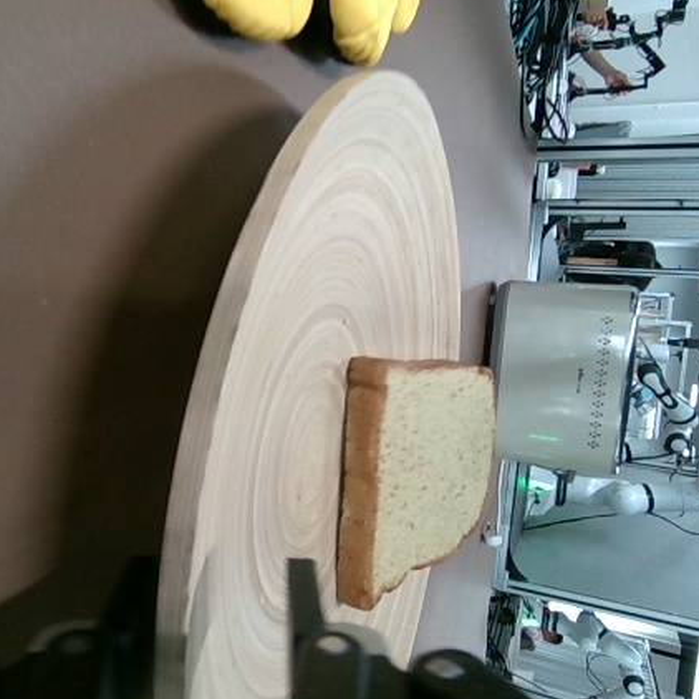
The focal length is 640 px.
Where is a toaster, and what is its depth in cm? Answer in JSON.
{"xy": [557, 378], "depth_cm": 81.3}
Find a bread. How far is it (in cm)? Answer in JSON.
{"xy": [416, 469], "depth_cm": 32.0}
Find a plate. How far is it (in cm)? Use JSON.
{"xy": [342, 245], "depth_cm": 24.4}
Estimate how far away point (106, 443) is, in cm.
16.0
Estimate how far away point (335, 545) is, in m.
0.293
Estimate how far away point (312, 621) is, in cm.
12.9
